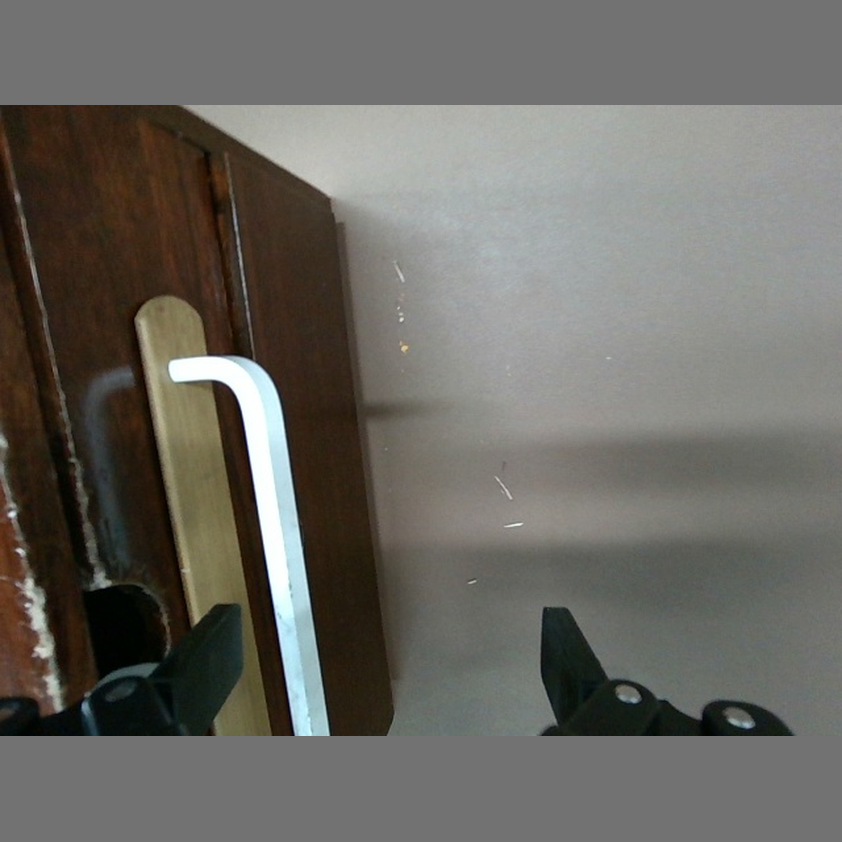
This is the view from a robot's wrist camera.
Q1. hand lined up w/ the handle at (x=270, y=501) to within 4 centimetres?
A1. no

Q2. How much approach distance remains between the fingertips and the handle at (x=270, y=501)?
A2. around 0.5 centimetres

